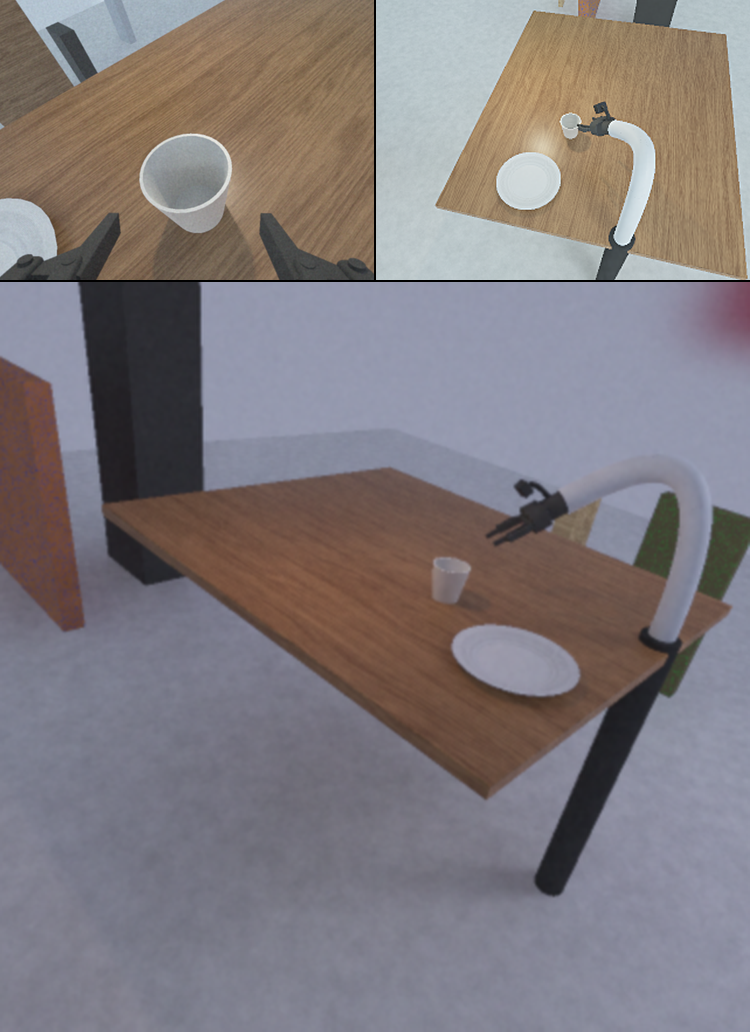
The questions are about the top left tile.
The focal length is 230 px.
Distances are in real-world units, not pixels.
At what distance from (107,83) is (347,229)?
481mm

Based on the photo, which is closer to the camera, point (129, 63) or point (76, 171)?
point (76, 171)

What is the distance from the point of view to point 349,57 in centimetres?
39.6

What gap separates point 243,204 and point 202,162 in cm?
6.8

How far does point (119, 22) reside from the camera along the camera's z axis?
2.540 m

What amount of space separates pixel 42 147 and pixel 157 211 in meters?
0.262

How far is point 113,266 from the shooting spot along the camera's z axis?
9.52 inches

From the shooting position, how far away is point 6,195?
0.339 metres

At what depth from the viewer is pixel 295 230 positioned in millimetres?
231

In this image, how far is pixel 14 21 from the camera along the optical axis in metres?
1.275

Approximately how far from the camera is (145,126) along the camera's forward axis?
14.97 inches

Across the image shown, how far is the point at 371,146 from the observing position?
0.277m

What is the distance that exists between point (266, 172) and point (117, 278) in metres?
0.204

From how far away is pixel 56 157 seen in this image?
0.373 m

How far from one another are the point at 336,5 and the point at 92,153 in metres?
0.623

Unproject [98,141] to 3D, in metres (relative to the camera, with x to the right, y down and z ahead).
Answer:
(-0.149, 0.002, 0.380)

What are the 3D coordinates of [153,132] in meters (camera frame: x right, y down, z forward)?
(-0.055, -0.013, 0.368)

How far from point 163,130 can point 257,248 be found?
0.704 ft

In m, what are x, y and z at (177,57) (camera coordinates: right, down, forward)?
(-0.022, -0.187, 0.514)
